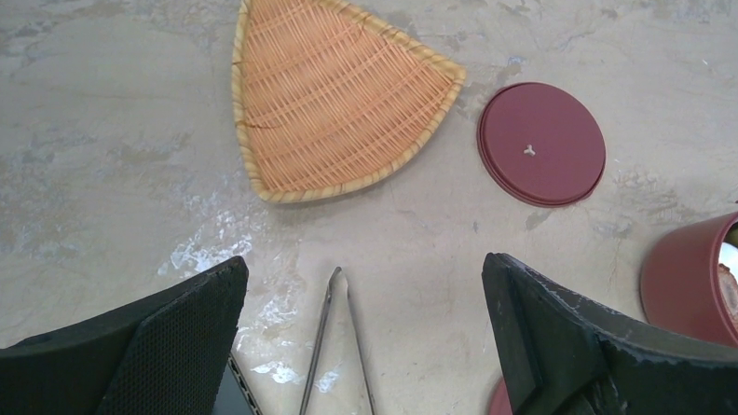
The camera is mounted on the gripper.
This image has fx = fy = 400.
If the gripper sweeps from the far left of the camera view to the far right, does it pass the lid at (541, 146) after or before passing its current position?
after
Someone who gets it wrong says the lid is on which side of the gripper in the camera view, left or right?
left
